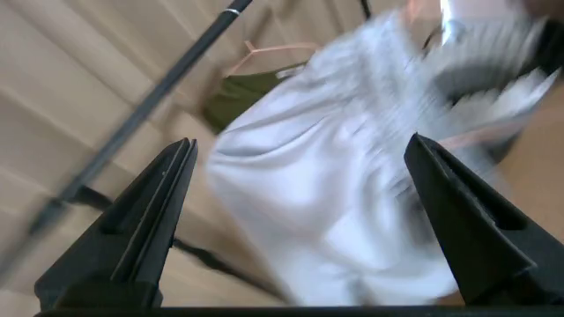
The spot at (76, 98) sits 21 inches from the camera.
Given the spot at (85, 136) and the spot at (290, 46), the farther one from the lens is the spot at (290, 46).
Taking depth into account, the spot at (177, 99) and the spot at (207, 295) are 24 inches apart.
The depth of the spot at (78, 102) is 21 inches.
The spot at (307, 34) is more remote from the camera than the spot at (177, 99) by 9 inches.
